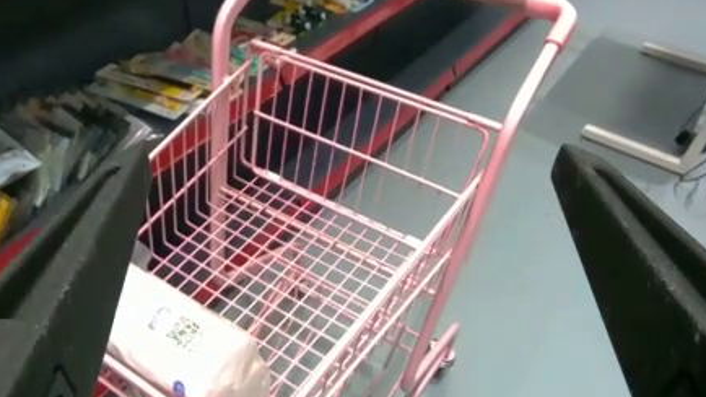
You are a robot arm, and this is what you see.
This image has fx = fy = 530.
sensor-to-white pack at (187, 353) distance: 0.43m
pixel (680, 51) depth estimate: 2.24m
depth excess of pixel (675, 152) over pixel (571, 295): 0.41m
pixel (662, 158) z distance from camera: 1.78m
